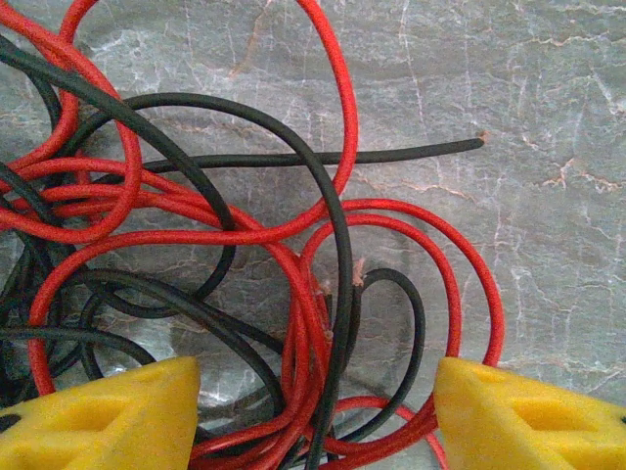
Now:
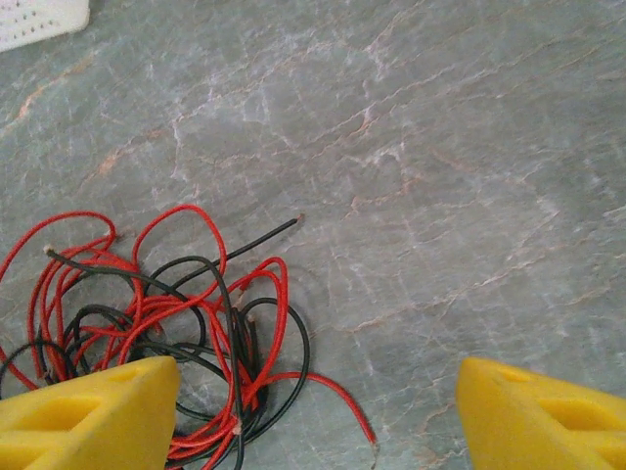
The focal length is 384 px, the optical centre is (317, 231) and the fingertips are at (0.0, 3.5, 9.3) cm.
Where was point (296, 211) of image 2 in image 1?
[472, 127]
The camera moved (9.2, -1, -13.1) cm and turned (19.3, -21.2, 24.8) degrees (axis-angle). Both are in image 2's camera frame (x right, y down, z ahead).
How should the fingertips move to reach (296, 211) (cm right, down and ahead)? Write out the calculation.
Match in image 1: (472, 127)
Lens distortion: small
Without the rotation = (472, 127) rotated by (-19.3, 21.2, -24.8) degrees = (608, 151)
Disparity in x = 608 - 296 = 312 px
Pixels from centre = 608 - 317 = 291 px
Depth = (focal length · move right - pixels from centre · move ahead) / disparity = (384 · 9.2 - 291 · (-13.1)) / 312 = (3532.8 - (-3812.1)) / 312 = 7344.9 / 312 = 23.5 cm
Right of the camera = (x - centre x) · depth / focal length = (296 - 317) · 23.5 / 384 = -1.3 cm
Down from the camera = (y - centre y) · depth / focal length = (211 - 231) · 23.5 / 384 = -1.2 cm
Offset = (right, down, depth) - fingertips = (-1.3, -1.2, 23.5) - (0.0, 3.5, 9.3) = (-1.3, -4.7, 14.2) cm
Would the fingertips close on that exact spot? no
